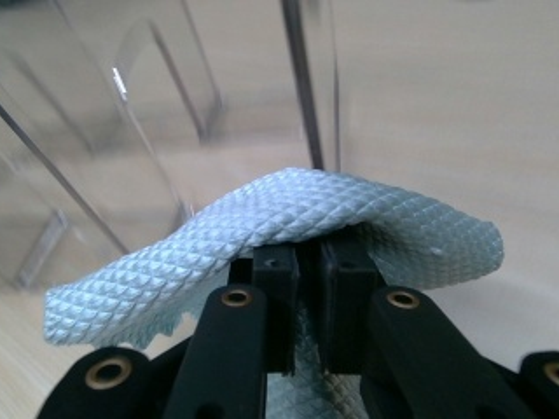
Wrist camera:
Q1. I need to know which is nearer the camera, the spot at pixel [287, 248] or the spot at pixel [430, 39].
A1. The spot at pixel [287, 248].

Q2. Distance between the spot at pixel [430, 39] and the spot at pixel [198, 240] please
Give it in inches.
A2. 9.7 in.

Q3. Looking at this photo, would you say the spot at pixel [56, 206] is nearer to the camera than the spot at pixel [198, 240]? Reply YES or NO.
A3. NO.

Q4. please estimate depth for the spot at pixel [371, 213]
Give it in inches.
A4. 3.5 in.

